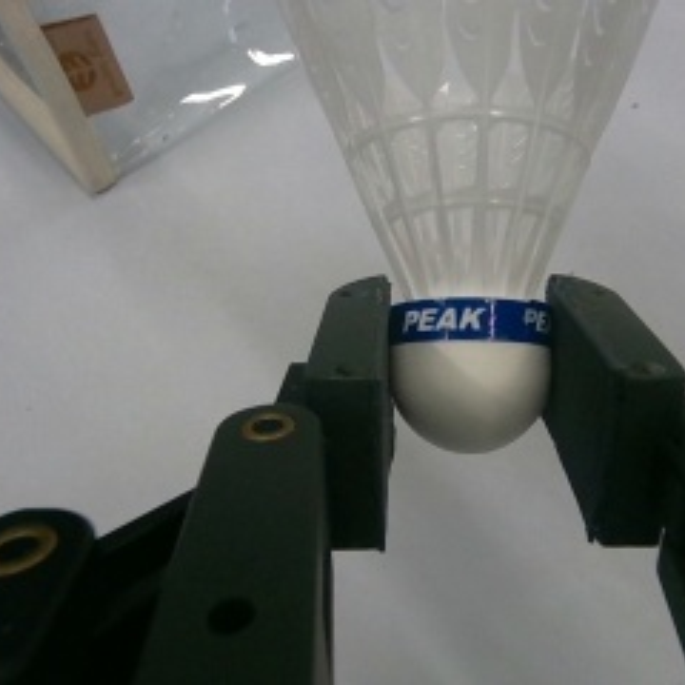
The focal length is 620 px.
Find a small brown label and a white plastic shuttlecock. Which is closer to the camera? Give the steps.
Small brown label: pixel (87, 58), depth ≈ 20.3 cm
White plastic shuttlecock: pixel (469, 215), depth ≈ 10.0 cm
Depths: 10.0 < 20.3
Answer: white plastic shuttlecock
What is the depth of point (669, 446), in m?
0.080
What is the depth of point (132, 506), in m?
0.181
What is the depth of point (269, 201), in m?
0.227
